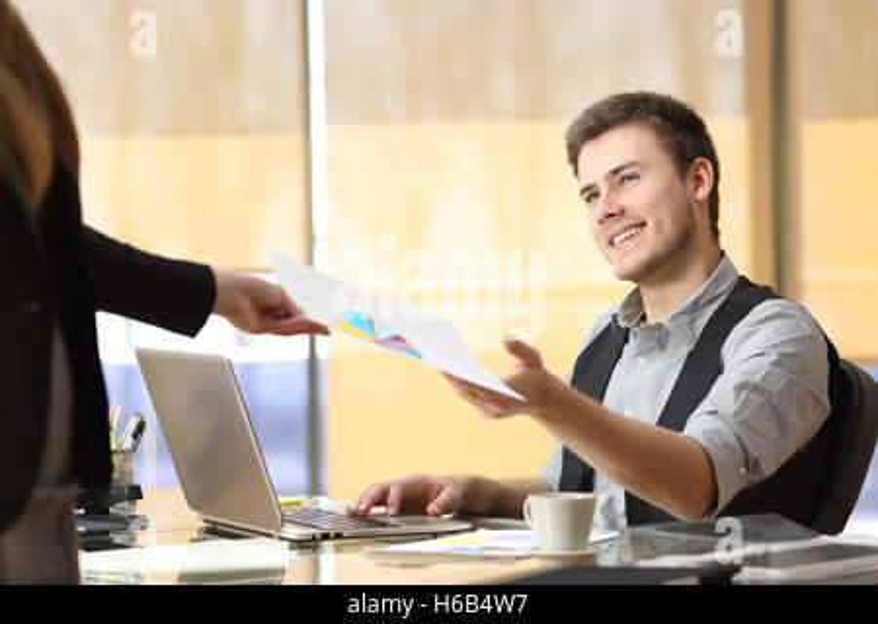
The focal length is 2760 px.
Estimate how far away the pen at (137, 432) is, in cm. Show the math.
Opposite edges: (141, 412), (131, 452)
Physical size across the view ≈ 5.7 cm
Size in pixels = √((141 - 131)² + (452 - 412)²) = 41 px
Depth = focal length · physical size / size in pixels = 2760 · 5.7 / 41 = 383.7 cm
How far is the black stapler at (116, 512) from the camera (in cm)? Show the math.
Opposite edges: (76, 519), (148, 519)
Physical size across the view ≈ 9.7 cm
Size in pixels = 148 - 76 = 72 px
Depth = focal length · physical size / size in pixels = 2760 · 9.7 / 72 = 371.8 cm
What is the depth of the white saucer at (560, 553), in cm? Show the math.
Opposite edges: (532, 553), (595, 551)
Physical size across the view ≈ 7.3 cm
Size in pixels = √((595 - 532)² + (553 - 551)²) = 63 px
Depth = focal length · physical size / size in pixels = 2760 · 7.3 / 63 = 319.8 cm
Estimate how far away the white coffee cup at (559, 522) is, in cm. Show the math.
Opposite edges: (522, 512), (595, 512)
Physical size across the view ≈ 8.3 cm
Size in pixels = 595 - 522 = 73 px
Depth = focal length · physical size / size in pixels = 2760 · 8.3 / 73 = 313.8 cm
